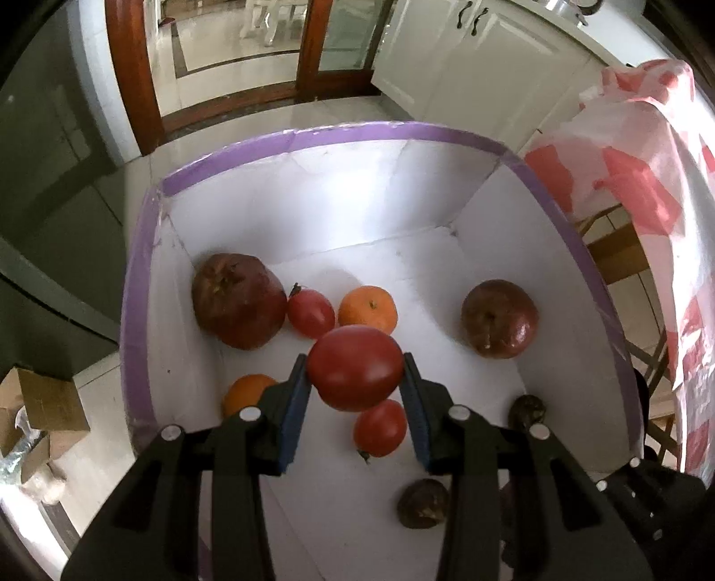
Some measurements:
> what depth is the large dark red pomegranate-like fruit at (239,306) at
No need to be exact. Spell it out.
Fourteen centimetres
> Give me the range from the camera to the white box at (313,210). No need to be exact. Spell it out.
Eighteen centimetres
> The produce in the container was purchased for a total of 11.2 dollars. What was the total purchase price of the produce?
The total purchase price was 11.2 dollars.
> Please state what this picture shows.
The picture shows a black gripper holding a red, rounded item above a white container in which various fruits are placed.
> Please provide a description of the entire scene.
A black two-fingered gripper operates over a white container with a purple rim that holds assorted red, orange and dark brown produce. The surroundings are indoors, with a pale tiled floor, white cabinets and a wooden-framed glass door in the background. A checked cloth hangs at the right, and an open cardboard box rests on the floor at the left.
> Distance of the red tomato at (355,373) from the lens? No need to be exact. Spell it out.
Ten centimetres
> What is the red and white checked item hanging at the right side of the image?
It appears to be a tablecloth.
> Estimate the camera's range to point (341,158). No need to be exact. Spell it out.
Fifteen centimetres
